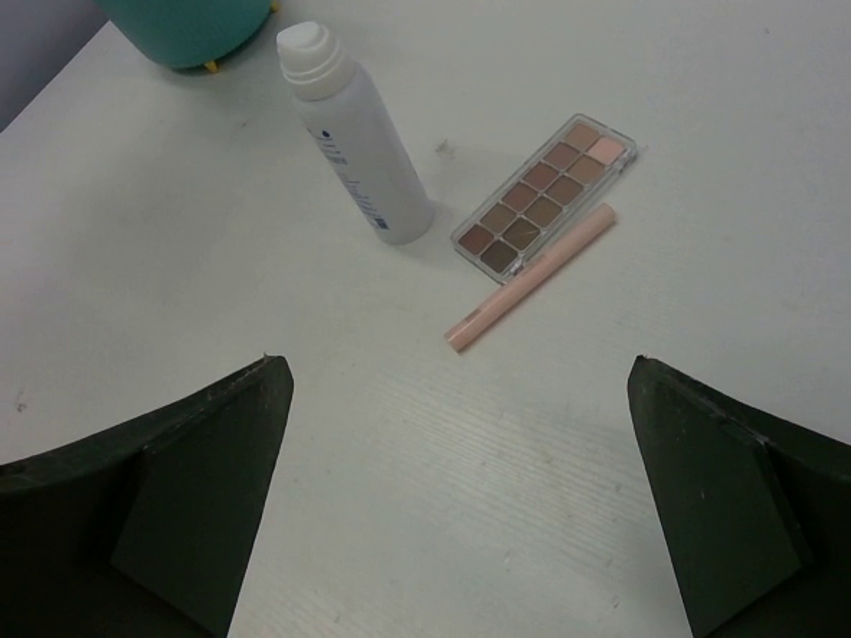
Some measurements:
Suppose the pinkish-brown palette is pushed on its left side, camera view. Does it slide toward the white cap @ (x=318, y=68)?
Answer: no
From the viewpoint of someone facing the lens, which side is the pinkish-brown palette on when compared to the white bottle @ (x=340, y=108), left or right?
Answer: left
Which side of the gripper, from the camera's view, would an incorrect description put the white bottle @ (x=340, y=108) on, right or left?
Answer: right
